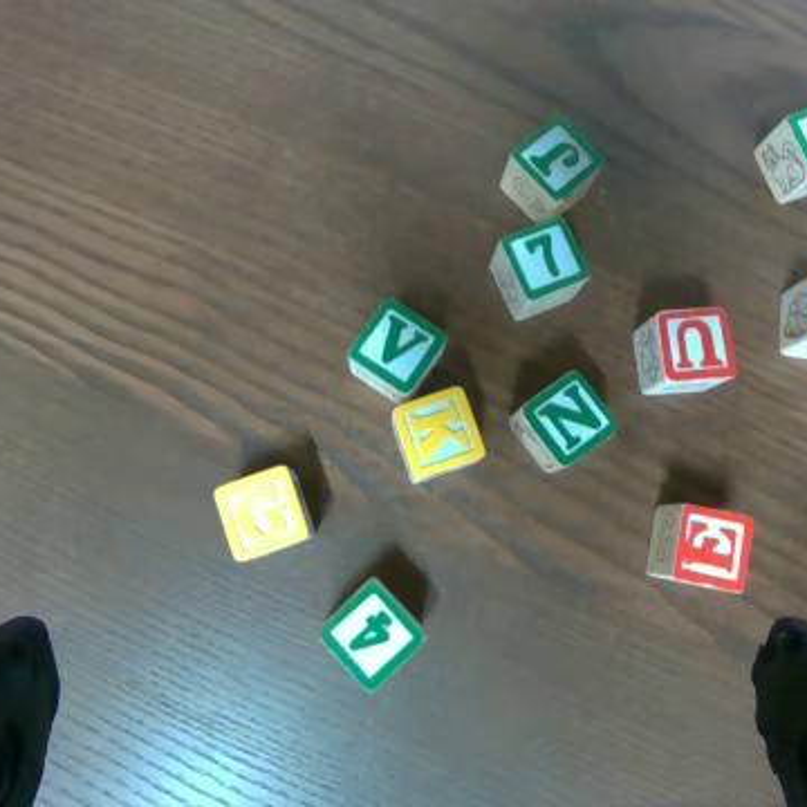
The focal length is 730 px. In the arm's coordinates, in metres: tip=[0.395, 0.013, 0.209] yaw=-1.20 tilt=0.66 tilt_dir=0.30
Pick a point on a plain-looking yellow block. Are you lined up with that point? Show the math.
Plain-looking yellow block: at (256, 501)
Spot straight below the gripper: (372, 589)
Gap right in the image ≈ -0.045 m
Gap up in the image ≈ 0.034 m
Image right, in the arm's axes = (cos(yaw), sin(yaw)) = (cos(-1.20), sin(-1.20)) = (0.362, -0.932)
Image up, in the arm's axes = (-sin(yaw), cos(yaw)) = (0.932, 0.362)
Move = gap right * image right + gap up * image up = -0.045 * (0.362, -0.932) + 0.034 * (0.932, 0.362) = (0.015, 0.054) m
Target = tip + move = (0.395, 0.013) + (0.015, 0.054) = (0.410, 0.067) m
Distance to move = sqrt(0.015^2 + 0.054^2) = 0.056 m
Lined up (within 0.02 m)? 0.056 >= 0.02, so no
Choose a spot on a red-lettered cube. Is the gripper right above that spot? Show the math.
Red-lettered cube: at (700, 545)
Spot straight below the gripper: (372, 589)
Gap right in the image ≈ 0.127 m
Gap up in the image ≈ 0.017 m
Image right, in the arm's axes = (cos(yaw), sin(yaw)) = (cos(-1.20), sin(-1.20)) = (0.362, -0.932)
Image up, in the arm's axes = (-sin(yaw), cos(yaw)) = (0.932, 0.362)
Move = gap right * image right + gap up * image up = 0.127 * (0.362, -0.932) + 0.017 * (0.932, 0.362) = (0.062, -0.112) m
Target = tip + move = (0.395, 0.013) + (0.062, -0.112) = (0.457, -0.099) m
Distance to move = sqrt(0.062^2 + (-0.112)^2) = 0.128 m
Lined up (within 0.02 m)? 0.128 >= 0.02, so no
